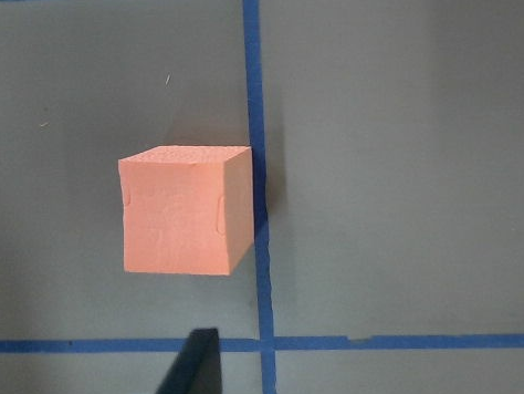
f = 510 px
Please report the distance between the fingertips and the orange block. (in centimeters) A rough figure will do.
14 cm

